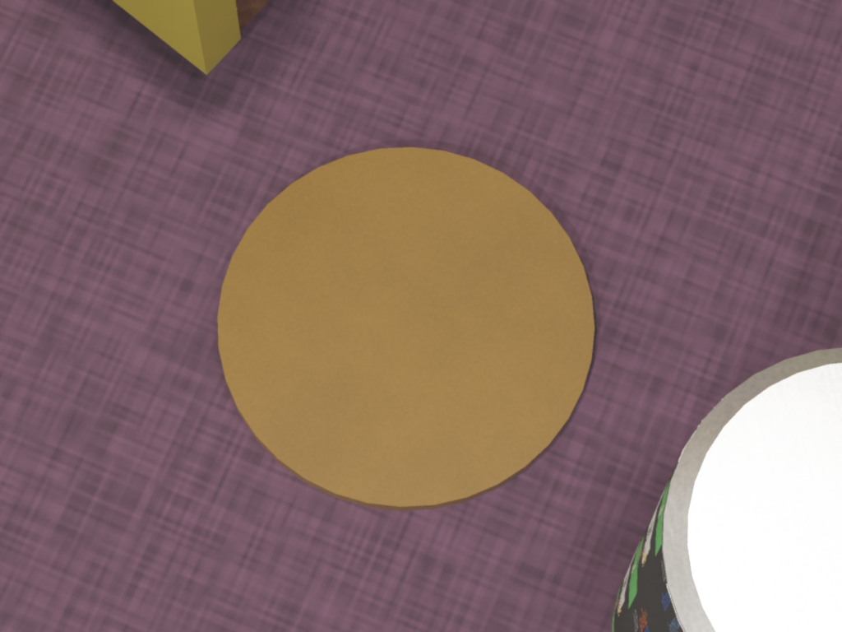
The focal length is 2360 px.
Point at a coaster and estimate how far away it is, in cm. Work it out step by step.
Pixel: (405, 328)
Endpoints: (218, 329), (594, 329)
Apparent size = 594 − 218 = 376 px
Actual size ≈ 8.6 cm
Distance from the camera = focal length × actual size ÷ apparent size = 2360 × 8.6 ÷ 376 = 54.0 cm
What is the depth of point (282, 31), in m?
0.565
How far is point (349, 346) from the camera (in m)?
0.537
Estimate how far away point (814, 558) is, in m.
0.415
